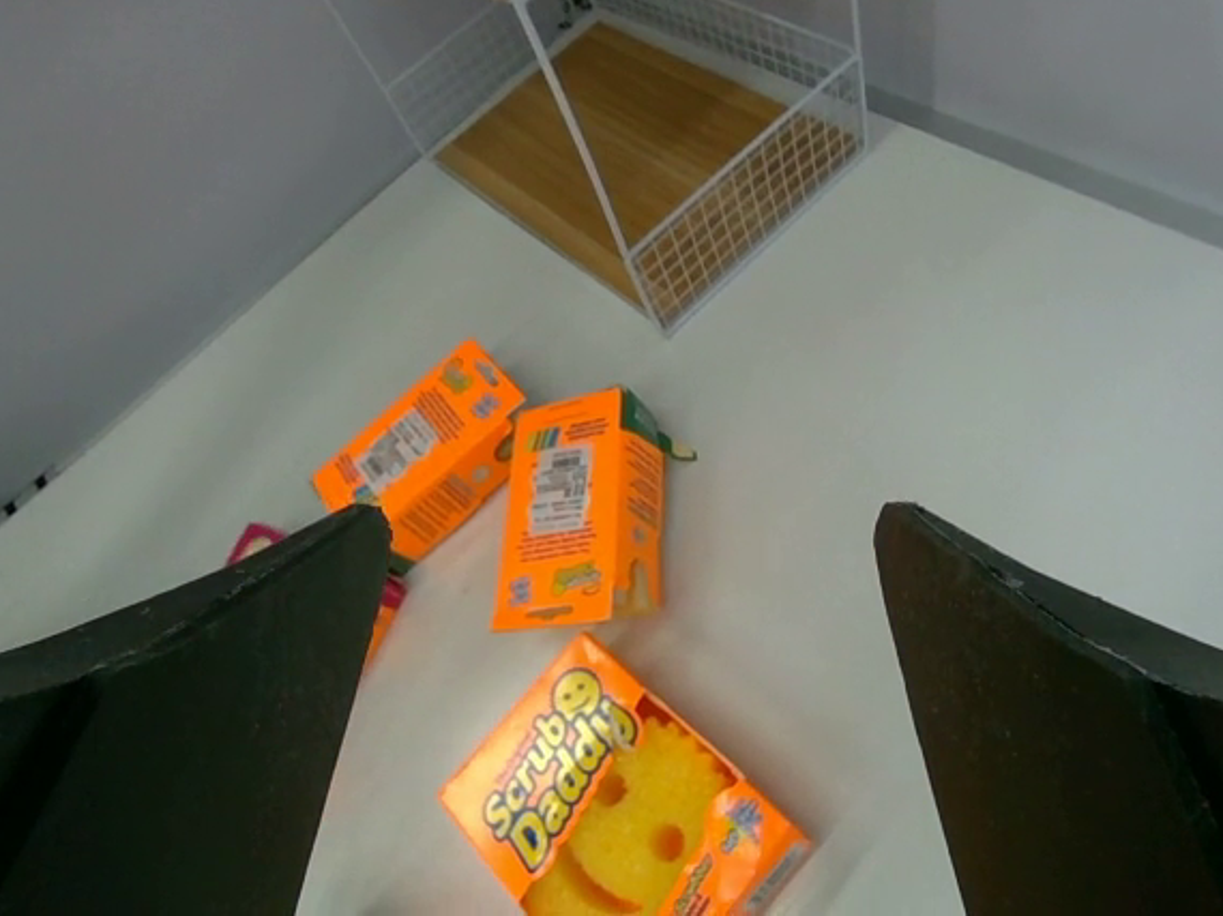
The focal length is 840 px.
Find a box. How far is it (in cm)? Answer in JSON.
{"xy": [588, 470], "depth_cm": 44.3}
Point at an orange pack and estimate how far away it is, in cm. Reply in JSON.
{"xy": [597, 803], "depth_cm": 37.1}
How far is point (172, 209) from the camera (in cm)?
67.0
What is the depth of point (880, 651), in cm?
40.7
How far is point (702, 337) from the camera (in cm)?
53.6
